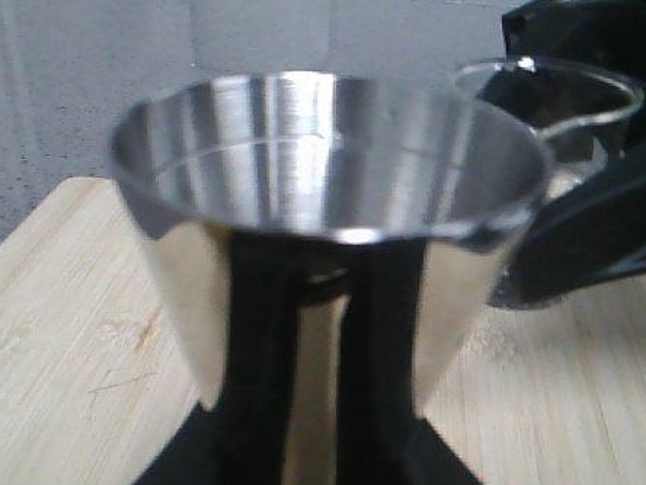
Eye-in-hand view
Given pixel [16, 342] and pixel [496, 238], return the one closer to the camera. Answer: pixel [496, 238]
Could you check which is nearer to the camera, pixel [259, 107] or pixel [301, 391]? Answer: pixel [301, 391]
Depth check: which is nearer the camera, pixel [169, 159] or pixel [35, 462]? Answer: pixel [169, 159]
What's the distance to pixel [533, 315] from the camera position (metres)? Answer: 0.256
Length of the straight line joining pixel [35, 462] and pixel [496, 238] (metres)? Answer: 0.166
Estimate the true distance between pixel [16, 342] and pixel [533, 315]. (Unit: metres) Answer: 0.174
